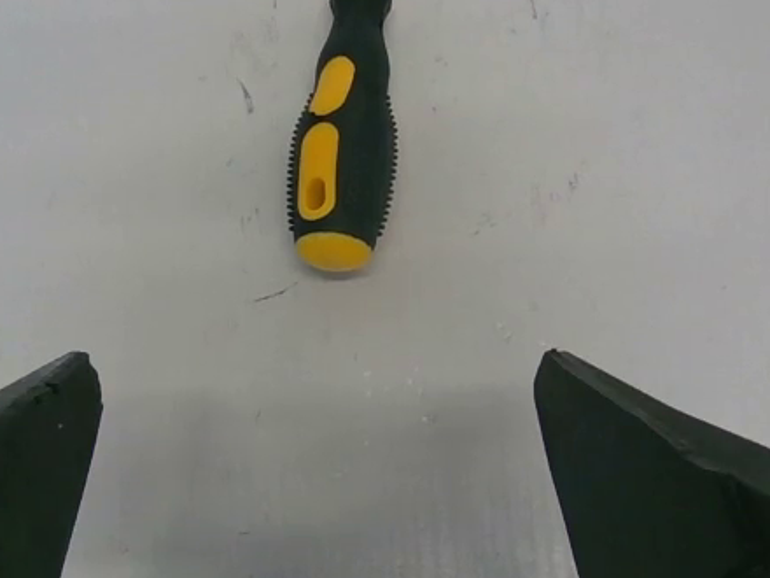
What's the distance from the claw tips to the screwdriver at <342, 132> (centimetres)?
7.9 cm
